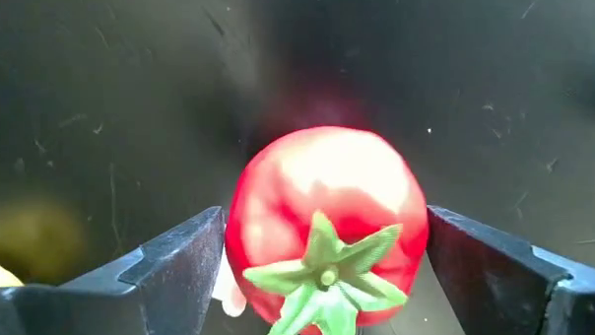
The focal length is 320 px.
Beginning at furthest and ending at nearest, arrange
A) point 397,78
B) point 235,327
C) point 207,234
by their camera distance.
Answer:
point 235,327 → point 397,78 → point 207,234

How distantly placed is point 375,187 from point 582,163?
12.1 centimetres

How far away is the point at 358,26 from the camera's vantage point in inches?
4.84

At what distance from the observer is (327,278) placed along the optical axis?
0.09 metres

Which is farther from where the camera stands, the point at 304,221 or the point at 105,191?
the point at 105,191

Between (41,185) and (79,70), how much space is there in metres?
0.06

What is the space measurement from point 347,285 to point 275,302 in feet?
0.07

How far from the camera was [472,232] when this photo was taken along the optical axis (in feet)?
0.27

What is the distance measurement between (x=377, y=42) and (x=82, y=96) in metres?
0.12

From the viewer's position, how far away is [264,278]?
0.09m

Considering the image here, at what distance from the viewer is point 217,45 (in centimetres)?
12.5

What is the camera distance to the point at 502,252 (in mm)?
70

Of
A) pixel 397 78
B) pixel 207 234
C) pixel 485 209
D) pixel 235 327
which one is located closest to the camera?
pixel 207 234

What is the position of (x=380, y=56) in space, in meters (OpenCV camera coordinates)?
(0.033, -0.044, 0.127)

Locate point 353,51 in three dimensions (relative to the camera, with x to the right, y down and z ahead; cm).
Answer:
(2.2, -4.6, 12.6)

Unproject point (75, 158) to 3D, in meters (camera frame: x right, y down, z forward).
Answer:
(-0.098, -0.004, 0.140)

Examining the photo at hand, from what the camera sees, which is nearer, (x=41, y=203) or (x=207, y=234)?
(x=207, y=234)

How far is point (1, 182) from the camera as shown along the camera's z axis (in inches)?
5.66

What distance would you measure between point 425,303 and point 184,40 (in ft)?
0.57

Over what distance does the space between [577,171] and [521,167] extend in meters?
0.03

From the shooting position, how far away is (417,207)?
0.10 meters

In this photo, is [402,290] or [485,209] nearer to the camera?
[402,290]

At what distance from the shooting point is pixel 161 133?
0.449 ft
